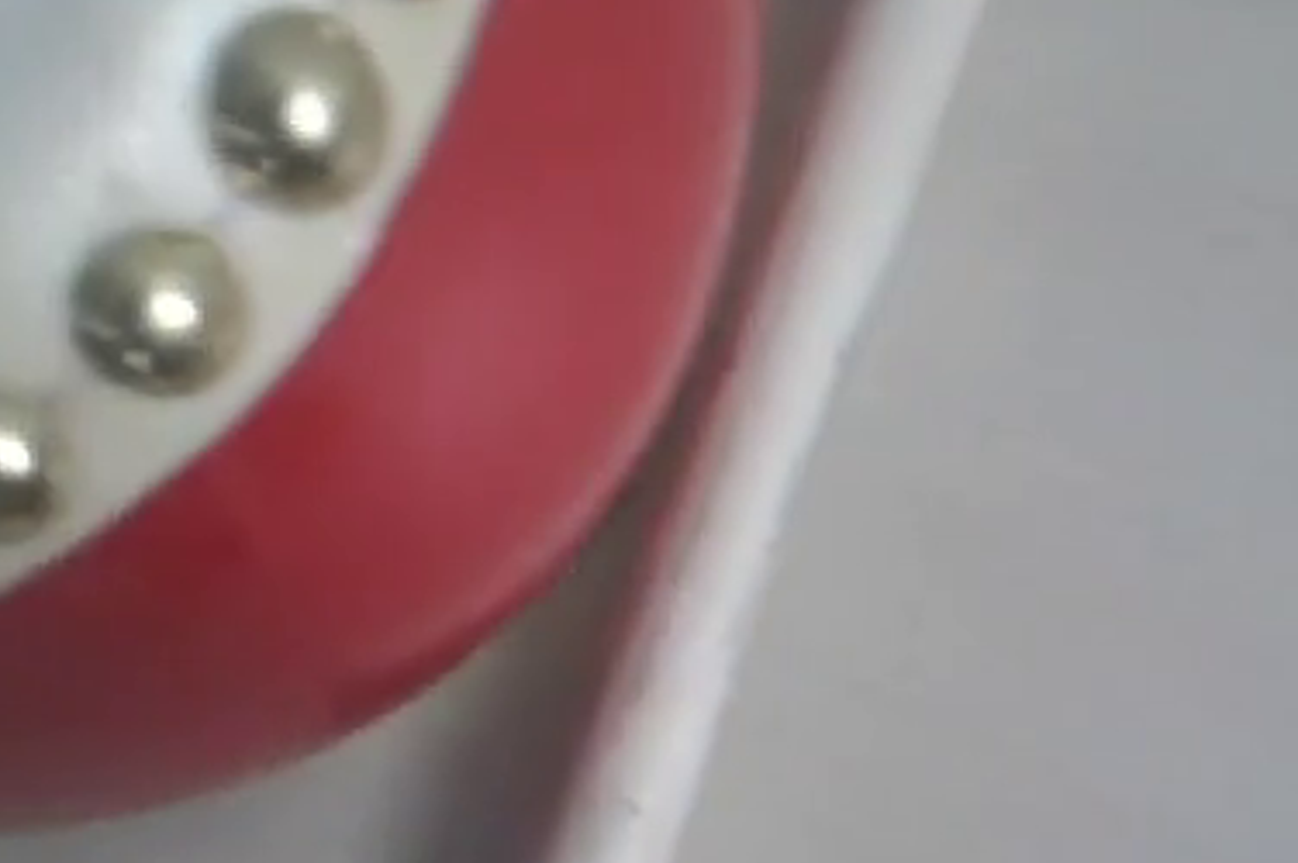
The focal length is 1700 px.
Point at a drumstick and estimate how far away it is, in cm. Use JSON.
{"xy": [692, 657], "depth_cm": 18.4}
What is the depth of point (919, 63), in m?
0.185
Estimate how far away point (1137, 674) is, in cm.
18.0
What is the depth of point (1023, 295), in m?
0.183
